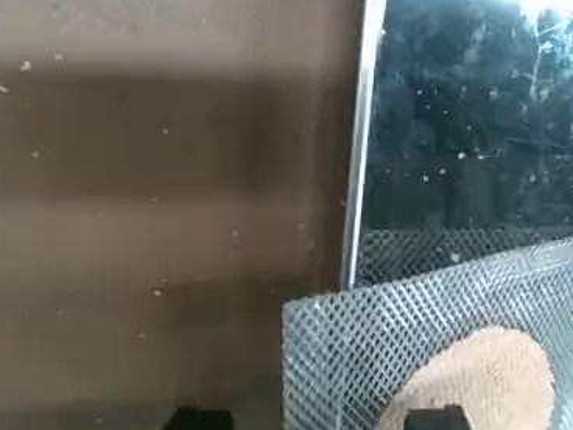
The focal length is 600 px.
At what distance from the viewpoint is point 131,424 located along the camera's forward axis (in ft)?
0.554

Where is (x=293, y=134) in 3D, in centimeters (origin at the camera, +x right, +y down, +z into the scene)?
(0.2, -2.1, 15.8)

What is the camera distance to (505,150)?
174 millimetres

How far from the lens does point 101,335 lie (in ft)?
0.525

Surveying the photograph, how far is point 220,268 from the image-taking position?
0.534 feet

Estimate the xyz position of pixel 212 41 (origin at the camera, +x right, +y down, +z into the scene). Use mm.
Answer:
(-17, -41, 147)

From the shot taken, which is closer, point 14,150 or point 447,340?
point 14,150

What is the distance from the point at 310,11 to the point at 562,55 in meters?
0.077

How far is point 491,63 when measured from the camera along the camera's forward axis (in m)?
0.165

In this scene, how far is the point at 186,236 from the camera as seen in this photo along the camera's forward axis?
0.519ft

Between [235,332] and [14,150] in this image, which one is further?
[235,332]

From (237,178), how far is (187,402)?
0.065 meters

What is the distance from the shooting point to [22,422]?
0.161 m

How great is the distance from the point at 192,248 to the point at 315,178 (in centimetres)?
3.7

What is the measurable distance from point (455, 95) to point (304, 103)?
4.3 centimetres

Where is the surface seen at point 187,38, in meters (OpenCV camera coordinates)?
(-0.023, -0.041, 0.146)

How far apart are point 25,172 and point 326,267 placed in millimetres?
78

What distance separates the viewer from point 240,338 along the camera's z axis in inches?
6.68

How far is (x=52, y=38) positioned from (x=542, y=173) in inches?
5.44

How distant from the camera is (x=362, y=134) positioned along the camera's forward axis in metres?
0.145

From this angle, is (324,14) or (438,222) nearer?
(324,14)
